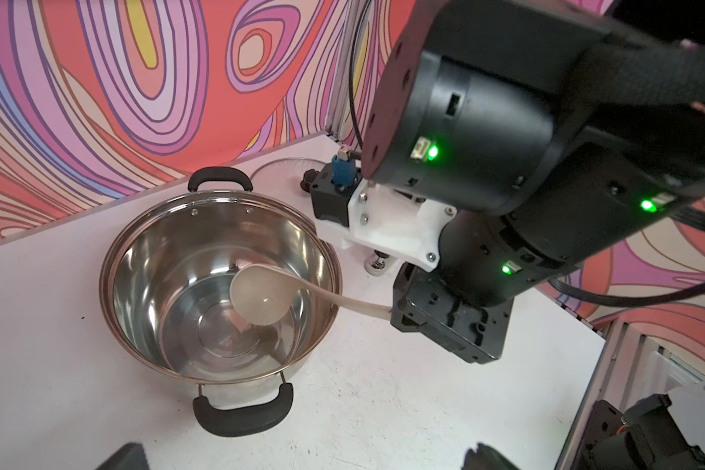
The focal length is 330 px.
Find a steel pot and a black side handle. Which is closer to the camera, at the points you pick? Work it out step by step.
Steel pot: pixel (178, 253), depth ≈ 43.4 cm
Black side handle: pixel (254, 419), depth ≈ 27.4 cm
Compare the depths: 27.4 < 43.4
Closer to the camera: black side handle
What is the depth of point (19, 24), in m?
0.396
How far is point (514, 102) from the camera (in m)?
0.109
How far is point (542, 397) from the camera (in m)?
0.477
